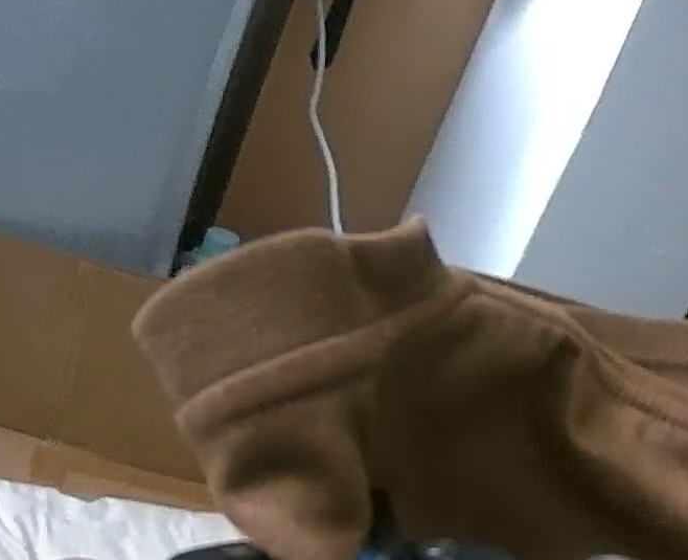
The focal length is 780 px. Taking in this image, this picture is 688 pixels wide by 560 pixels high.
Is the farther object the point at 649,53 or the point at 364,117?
the point at 364,117

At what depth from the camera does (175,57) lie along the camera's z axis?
2.279 feet

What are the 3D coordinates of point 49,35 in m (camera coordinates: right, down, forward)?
(-0.267, -0.226, 0.653)

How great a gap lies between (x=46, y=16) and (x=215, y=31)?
0.16 meters

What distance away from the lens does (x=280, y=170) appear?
980mm

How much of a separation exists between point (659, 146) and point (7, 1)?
62.0cm

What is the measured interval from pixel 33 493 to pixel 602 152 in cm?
61.8

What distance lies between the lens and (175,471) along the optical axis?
2.613 ft

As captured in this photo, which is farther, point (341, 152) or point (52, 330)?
point (341, 152)

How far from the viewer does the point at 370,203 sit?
1.02 meters

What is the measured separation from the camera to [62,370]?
747 millimetres

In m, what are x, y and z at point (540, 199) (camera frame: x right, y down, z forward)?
(0.186, -0.078, 0.725)

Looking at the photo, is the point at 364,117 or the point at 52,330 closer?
the point at 52,330

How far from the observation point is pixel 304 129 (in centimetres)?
96.0

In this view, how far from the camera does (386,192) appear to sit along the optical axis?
39.97 inches

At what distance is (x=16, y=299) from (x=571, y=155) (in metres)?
0.55

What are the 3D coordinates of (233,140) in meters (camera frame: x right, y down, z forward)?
(-0.139, -0.176, 0.971)

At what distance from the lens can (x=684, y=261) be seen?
75.7 cm

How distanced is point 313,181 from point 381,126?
112mm

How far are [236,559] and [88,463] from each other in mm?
723

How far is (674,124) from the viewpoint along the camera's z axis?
0.69 metres
